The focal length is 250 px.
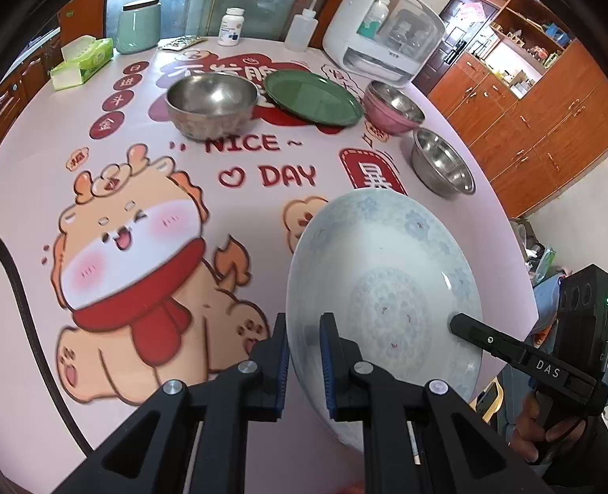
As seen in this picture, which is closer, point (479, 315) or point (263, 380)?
point (263, 380)

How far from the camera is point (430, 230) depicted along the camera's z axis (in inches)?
6.83

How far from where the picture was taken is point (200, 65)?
33.7 centimetres

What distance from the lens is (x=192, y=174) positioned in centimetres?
23.3

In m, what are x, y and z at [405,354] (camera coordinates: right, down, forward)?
(0.071, 0.073, 0.147)

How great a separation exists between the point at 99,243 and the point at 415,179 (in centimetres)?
43.9

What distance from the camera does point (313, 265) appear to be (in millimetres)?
128

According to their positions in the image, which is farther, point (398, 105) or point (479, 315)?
point (398, 105)

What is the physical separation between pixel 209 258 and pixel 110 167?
0.559ft

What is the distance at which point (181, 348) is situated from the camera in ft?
0.537

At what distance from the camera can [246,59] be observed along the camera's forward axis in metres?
0.390

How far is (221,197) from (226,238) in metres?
0.047

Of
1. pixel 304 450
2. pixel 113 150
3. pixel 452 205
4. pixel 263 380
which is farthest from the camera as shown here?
pixel 452 205

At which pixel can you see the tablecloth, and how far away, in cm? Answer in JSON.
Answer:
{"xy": [184, 197], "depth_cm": 21.9}

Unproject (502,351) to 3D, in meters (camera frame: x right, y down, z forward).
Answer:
(0.154, 0.077, 0.128)

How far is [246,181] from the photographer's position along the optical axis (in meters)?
0.252

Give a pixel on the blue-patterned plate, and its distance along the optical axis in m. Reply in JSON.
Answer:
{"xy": [383, 291], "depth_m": 0.154}

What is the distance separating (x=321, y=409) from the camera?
94 mm

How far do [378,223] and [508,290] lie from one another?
1.377ft
